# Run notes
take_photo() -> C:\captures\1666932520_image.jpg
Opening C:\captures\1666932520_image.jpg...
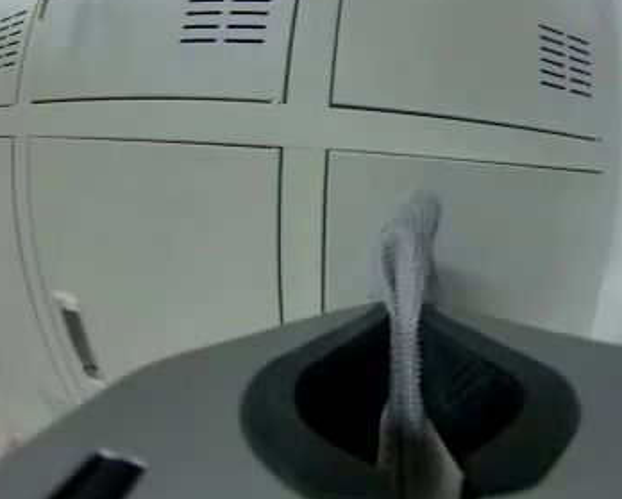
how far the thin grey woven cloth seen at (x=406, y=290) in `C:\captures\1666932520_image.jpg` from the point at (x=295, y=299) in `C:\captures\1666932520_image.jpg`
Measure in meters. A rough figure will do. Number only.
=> 0.12
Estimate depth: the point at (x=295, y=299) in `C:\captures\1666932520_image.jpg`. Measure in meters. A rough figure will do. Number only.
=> 0.21
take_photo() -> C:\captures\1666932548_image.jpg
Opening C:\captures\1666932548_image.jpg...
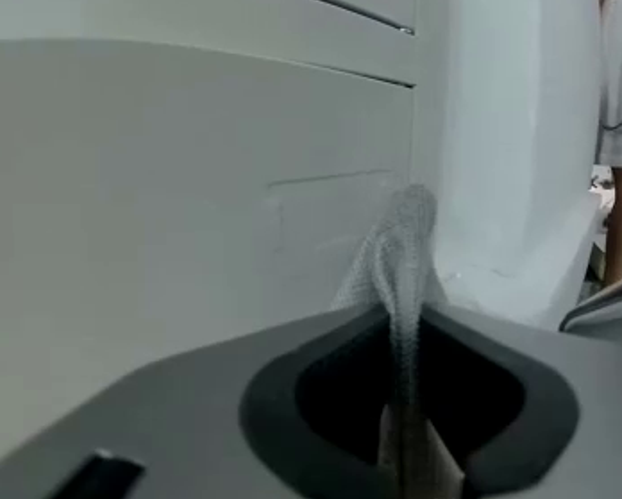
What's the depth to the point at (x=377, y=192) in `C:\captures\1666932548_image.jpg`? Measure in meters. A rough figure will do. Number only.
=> 0.13
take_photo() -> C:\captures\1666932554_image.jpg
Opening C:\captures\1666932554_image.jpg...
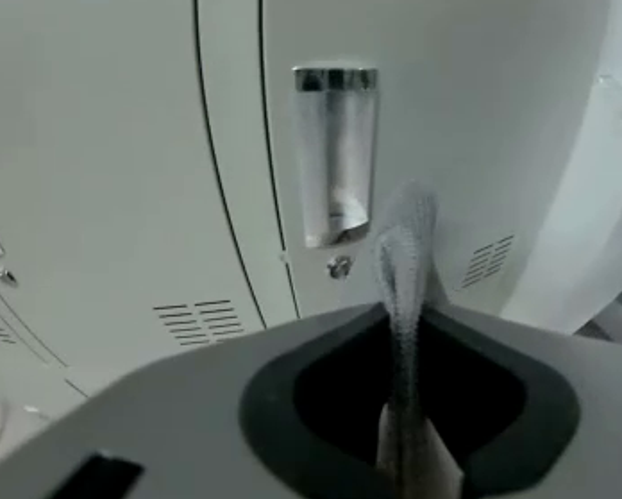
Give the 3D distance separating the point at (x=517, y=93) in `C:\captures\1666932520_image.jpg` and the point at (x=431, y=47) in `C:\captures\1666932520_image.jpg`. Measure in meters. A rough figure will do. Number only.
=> 0.08
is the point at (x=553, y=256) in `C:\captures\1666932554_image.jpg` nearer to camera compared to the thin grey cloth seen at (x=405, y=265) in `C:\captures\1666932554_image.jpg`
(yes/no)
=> no
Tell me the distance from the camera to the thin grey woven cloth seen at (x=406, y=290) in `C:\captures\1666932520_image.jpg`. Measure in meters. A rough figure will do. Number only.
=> 0.10
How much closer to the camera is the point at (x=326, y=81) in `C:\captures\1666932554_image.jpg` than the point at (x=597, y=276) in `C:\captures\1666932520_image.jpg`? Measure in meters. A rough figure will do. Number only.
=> 0.08
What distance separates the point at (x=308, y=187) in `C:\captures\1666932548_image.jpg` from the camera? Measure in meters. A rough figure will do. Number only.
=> 0.11
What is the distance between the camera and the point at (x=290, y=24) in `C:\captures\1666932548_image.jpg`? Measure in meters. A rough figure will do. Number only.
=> 0.08
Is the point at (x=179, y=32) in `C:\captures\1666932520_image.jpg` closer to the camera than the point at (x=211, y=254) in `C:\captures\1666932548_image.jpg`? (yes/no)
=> no
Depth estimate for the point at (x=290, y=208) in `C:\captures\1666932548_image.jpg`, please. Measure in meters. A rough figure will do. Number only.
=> 0.11
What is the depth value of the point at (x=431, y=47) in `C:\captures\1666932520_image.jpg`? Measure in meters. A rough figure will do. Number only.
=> 0.14
